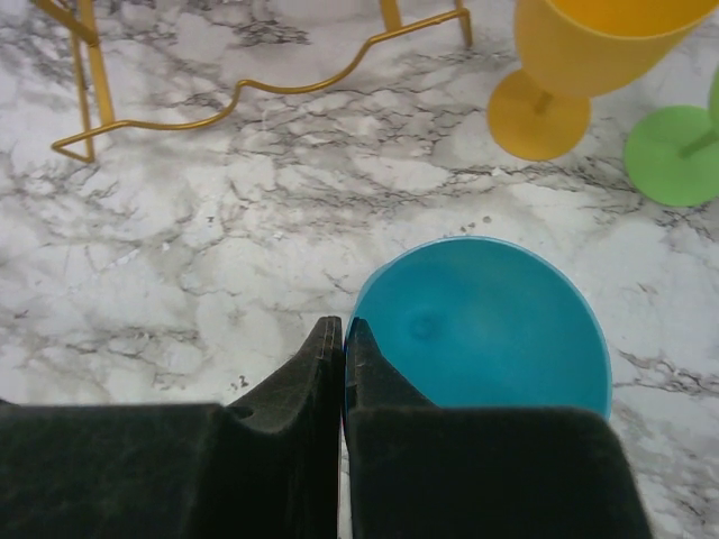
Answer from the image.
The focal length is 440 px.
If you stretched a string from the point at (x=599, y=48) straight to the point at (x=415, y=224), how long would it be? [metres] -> Around 0.18 metres, point to point.
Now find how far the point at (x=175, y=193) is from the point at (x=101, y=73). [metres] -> Approximately 0.11 metres.
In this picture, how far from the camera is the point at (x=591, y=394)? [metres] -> 0.14 metres.
